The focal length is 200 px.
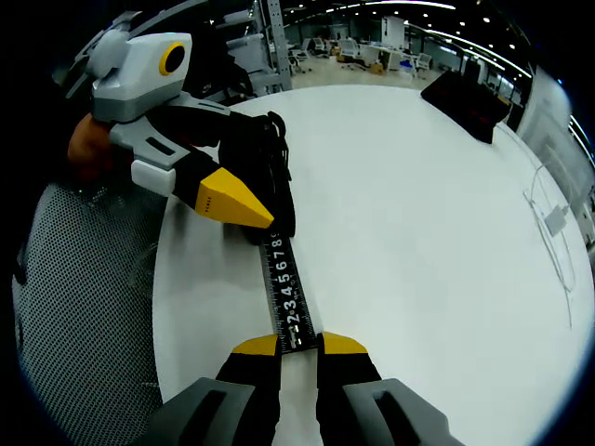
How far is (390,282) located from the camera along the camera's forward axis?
0.134 metres

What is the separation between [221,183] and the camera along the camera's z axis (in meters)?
0.109

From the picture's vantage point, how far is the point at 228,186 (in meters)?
0.111

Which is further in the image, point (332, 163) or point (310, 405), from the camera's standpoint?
point (332, 163)

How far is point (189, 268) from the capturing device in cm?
15.8

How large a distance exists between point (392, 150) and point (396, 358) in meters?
0.220

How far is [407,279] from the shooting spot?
13.3cm

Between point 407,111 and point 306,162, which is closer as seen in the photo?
point 306,162

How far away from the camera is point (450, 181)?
17.5cm

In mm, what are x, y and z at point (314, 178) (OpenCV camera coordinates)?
(16, -58, 194)

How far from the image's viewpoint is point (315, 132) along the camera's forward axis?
0.786 ft

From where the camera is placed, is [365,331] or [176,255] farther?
[176,255]

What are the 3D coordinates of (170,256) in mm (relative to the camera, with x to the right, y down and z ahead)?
(-129, 21, 167)

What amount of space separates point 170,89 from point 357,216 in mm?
208

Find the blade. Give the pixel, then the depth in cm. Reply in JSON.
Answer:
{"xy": [284, 288], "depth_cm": 12.6}

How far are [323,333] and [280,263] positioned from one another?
6.0 centimetres

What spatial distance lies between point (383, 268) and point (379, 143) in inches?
6.43

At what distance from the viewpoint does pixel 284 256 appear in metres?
0.145
